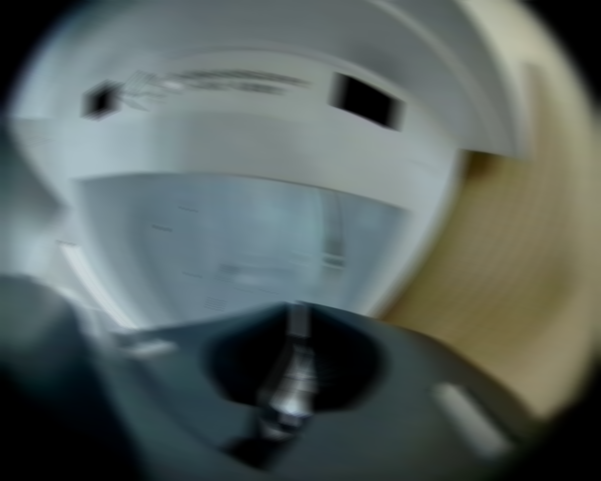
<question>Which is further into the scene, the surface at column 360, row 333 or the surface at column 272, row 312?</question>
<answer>Checking the surface at column 360, row 333 against the surface at column 272, row 312, the farther from the camera turns out to be the surface at column 272, row 312.</answer>
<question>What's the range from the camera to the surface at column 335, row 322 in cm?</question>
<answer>The camera depth at the surface at column 335, row 322 is 7.2 centimeters.</answer>
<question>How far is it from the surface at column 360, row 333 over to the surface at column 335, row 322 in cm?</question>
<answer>The real-world distance between the surface at column 360, row 333 and the surface at column 335, row 322 is approximately 1.6 centimeters.</answer>
